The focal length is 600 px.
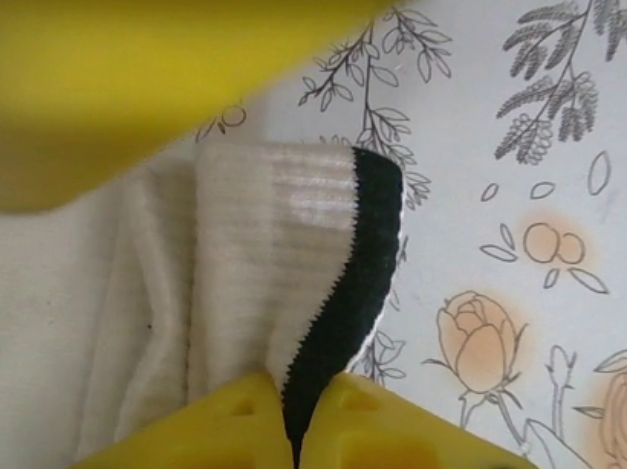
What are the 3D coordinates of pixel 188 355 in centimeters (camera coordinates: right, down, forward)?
(-2.0, 1.9, 9.7)

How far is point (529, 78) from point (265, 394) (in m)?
0.100

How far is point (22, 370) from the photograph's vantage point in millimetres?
106

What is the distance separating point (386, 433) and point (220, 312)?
0.107 feet

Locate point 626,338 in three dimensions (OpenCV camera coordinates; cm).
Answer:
(6.3, 2.1, 12.5)

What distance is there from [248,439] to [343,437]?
11 millimetres

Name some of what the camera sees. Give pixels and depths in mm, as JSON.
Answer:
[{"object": "folded cuff", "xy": [266, 252], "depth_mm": 94}]

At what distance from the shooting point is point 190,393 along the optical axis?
0.095 meters

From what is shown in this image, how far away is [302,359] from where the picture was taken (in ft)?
0.284

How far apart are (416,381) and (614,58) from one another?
0.094m

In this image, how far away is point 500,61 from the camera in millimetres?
140

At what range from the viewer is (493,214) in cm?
12.9

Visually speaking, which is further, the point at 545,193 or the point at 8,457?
the point at 545,193

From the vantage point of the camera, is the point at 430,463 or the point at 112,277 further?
the point at 112,277

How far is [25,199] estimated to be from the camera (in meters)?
0.113

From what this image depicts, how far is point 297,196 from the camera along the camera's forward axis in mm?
95

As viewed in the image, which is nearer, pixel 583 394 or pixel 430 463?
pixel 430 463

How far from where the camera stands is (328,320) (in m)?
0.089
